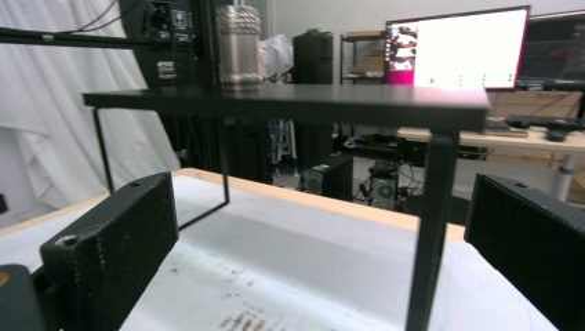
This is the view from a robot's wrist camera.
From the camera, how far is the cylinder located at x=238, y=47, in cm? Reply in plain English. That's 29 cm.
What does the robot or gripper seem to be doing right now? Its open jaws are facing a black rack and hold nothing, so it may be approaching something, but the exact task isn't clear.
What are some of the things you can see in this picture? There is a black rack on a white tabletop, a shiny item on top of the rack, a white curtain, a lit screen, and two dark gripper jaws.
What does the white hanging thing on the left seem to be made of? It seems to be made of cloth, since it hangs in soft folds.
